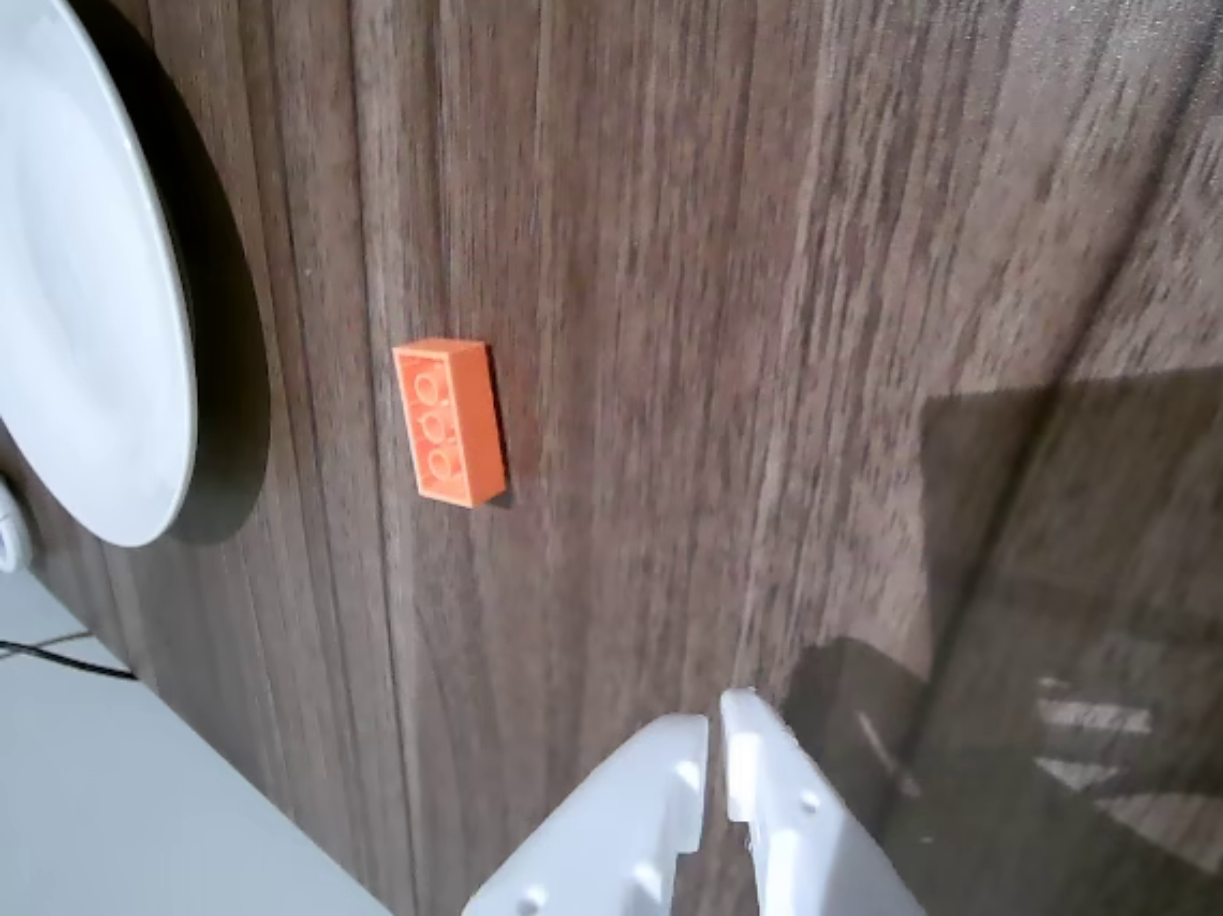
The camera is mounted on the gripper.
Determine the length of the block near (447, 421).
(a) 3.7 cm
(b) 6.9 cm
a
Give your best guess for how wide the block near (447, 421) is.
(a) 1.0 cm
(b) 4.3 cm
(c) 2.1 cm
c
